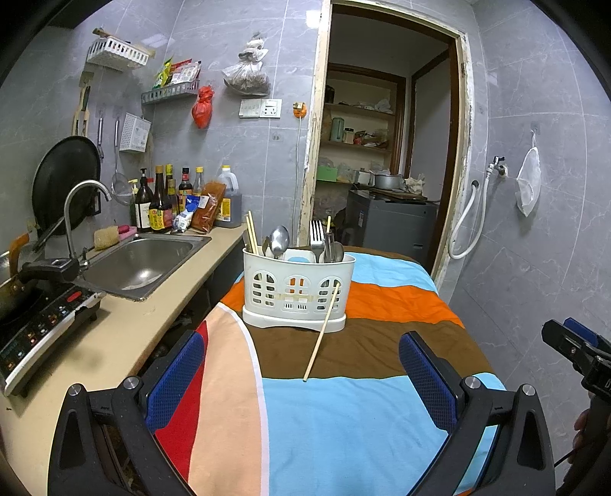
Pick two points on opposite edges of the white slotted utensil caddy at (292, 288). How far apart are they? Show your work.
Real span ~ 17.5 cm
Edge pixels: (244, 285), (348, 293)
Apparent span = sqrt((348 - 244)**2 + (293 - 285)**2) = 104 px
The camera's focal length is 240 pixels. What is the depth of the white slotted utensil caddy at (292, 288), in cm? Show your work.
Distance from the camera = focal length * real span / apparent span = 240 * 17.5 / 104 = 40.4 cm
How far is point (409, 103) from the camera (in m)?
1.65
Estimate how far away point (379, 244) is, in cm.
140.3
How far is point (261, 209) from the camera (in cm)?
98.2
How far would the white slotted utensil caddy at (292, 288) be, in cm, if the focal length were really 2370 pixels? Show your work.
Distance from the camera = focal length * real span / apparent span = 2370 * 17.5 / 104 = 398.8 cm
